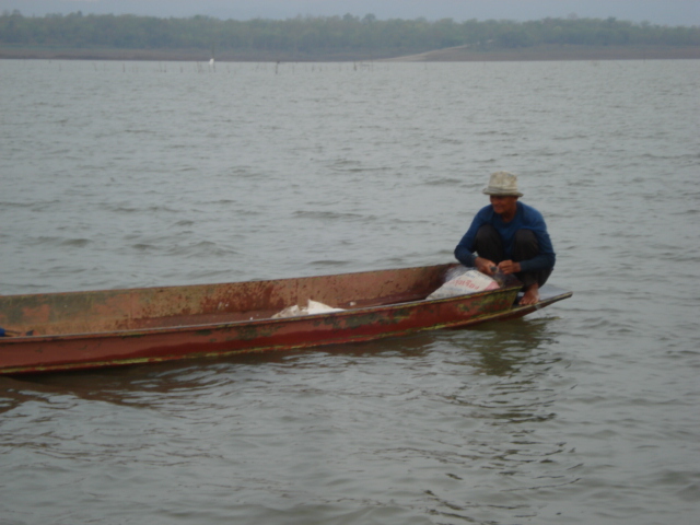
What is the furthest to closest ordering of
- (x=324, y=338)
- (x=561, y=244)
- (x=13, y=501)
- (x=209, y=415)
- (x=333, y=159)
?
(x=333, y=159) → (x=561, y=244) → (x=324, y=338) → (x=209, y=415) → (x=13, y=501)

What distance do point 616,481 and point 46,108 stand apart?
67.9m

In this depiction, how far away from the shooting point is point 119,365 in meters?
13.2

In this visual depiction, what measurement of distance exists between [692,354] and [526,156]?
3041 centimetres

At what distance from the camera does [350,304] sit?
16.3 metres

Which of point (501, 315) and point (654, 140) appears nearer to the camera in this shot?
point (501, 315)

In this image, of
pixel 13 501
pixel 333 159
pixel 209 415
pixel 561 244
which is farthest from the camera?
pixel 333 159

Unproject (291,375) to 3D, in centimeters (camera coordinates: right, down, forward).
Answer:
(-47, 91, 1345)

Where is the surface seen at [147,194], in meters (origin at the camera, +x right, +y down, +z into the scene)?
(-3.85, -1.30, 31.78)

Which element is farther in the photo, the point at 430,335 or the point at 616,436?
the point at 430,335

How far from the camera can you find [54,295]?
14.4 meters

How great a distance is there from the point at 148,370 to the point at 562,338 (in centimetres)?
408

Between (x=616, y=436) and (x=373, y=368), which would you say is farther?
(x=373, y=368)

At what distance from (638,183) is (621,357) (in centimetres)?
1948

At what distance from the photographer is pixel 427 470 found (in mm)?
10203

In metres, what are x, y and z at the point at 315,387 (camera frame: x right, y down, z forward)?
(-0.27, 0.97, 12.95)

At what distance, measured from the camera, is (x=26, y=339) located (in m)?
12.3

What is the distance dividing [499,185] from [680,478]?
4385mm

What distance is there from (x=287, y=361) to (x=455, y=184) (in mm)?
21474

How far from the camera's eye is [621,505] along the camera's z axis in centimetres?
951

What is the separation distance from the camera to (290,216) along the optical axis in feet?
92.0

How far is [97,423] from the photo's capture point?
1155cm

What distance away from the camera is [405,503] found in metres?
9.48
